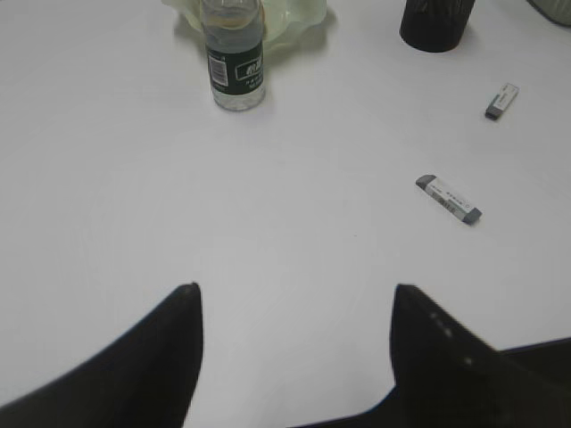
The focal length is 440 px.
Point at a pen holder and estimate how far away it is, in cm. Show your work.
Location: (433, 24)
Edges: (401, 26), (465, 26)
Size in pixels = 465 - 401 = 64 px
Physical size: about 7.6 cm
Depth = focal length * physical size / size in pixels = 440 * 7.6 / 64 = 52.2 cm
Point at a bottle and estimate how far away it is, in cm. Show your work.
Location: (233, 22)
Edges: (207, 55), (262, 54)
Size in pixels = sqrt((262 - 207)^2 + (55 - 54)^2) = 55 px
Physical size: about 5.5 cm
Depth = focal length * physical size / size in pixels = 440 * 5.5 / 55 = 44.0 cm
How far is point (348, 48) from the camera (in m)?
0.554
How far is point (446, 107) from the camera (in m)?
0.493
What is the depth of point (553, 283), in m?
0.370
